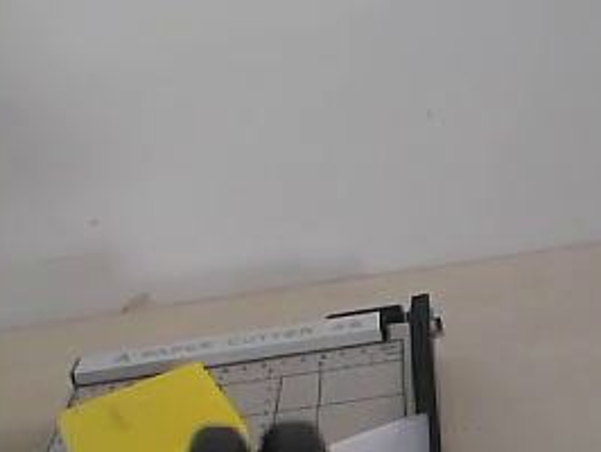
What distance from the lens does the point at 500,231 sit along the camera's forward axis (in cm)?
69.7

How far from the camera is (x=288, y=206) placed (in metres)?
0.701

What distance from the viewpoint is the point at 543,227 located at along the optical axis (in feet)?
2.273

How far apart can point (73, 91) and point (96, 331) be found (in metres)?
0.161

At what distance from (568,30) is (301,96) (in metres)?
0.158

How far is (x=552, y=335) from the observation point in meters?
0.605

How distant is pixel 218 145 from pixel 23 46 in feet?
0.434

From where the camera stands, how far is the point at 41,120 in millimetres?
690

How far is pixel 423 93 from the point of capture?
2.170 ft

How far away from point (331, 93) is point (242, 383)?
20.2 cm

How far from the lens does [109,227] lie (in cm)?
71.9

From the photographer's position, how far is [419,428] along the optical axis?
1.567 feet

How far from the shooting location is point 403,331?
56.2cm

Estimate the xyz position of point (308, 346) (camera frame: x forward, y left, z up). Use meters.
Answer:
(0.561, -0.004, -0.061)

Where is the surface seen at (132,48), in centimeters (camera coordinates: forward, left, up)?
(66.4, 10.1, 10.7)

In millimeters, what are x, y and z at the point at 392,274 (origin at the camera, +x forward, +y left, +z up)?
(715, -58, -31)

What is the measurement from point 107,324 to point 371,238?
18.4 centimetres
